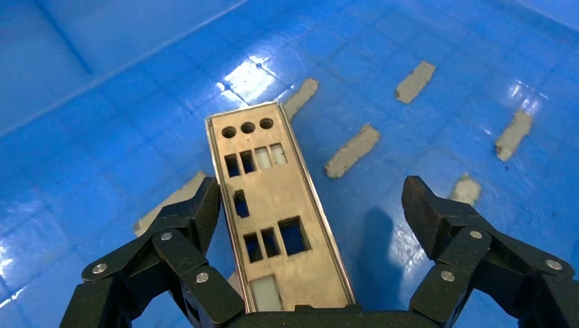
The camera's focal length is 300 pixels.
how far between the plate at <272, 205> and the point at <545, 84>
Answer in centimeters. 21.0
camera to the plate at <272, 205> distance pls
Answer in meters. 0.145
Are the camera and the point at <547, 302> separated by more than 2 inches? yes
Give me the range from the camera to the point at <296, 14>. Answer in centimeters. 23.3
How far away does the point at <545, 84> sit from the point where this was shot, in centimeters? 20.5
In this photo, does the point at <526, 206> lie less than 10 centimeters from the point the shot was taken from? no
